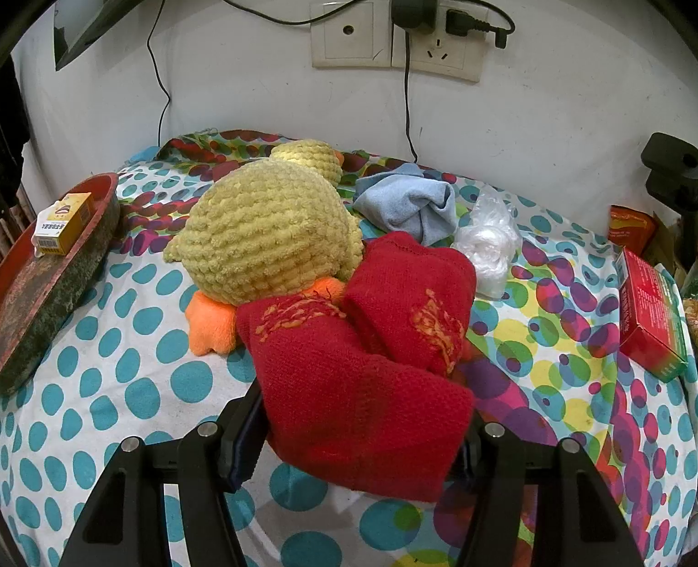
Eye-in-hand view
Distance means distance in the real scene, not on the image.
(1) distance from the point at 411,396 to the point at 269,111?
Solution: 13.8 in
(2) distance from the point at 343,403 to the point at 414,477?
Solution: 1.1 in
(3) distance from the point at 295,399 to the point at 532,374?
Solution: 5.1 in
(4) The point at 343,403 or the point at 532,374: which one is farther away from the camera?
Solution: the point at 532,374
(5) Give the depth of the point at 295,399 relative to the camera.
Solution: 2.9 in
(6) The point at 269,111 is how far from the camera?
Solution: 11.5 in
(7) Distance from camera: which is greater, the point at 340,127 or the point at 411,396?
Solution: the point at 340,127
